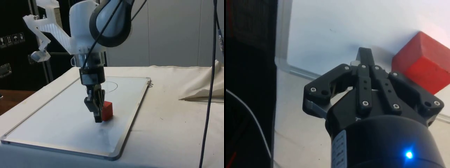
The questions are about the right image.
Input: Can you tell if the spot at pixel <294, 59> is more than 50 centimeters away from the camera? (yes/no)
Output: no
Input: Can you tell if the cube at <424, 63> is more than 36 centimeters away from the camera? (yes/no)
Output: no
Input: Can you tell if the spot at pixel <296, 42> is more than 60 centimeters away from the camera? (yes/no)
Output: no
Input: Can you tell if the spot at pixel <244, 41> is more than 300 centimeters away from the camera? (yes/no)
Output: no
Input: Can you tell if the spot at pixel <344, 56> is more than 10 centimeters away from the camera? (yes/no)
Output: yes
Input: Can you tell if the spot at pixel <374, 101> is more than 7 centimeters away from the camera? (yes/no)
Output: yes
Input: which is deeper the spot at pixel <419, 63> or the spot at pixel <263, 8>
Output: Between the spot at pixel <419, 63> and the spot at pixel <263, 8>, the more distant from the lens is the spot at pixel <263, 8>.
